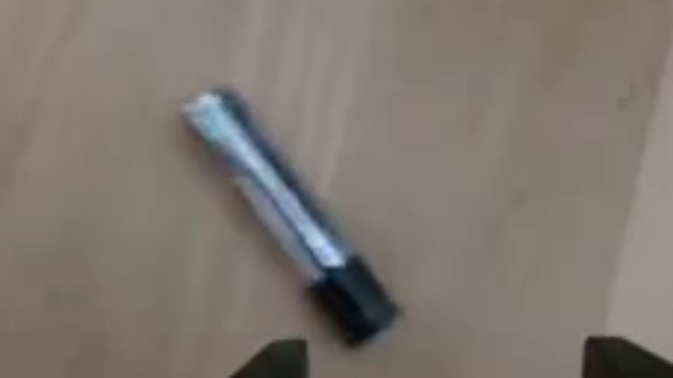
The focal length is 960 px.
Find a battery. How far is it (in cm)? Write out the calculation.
Pixel: (349, 293)
Endpoints: (205, 93), (377, 334)
Apparent span = sqrt((377 - 205)^2 + (334 - 93)^2) = 296 px
Actual span ≈ 4.4 cm
Distance from the camera = focal length * actual span / apparent span = 960 * 4.4 / 296 = 14.3 cm
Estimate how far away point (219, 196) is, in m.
0.145
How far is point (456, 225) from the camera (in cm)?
15.0
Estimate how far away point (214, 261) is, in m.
0.144
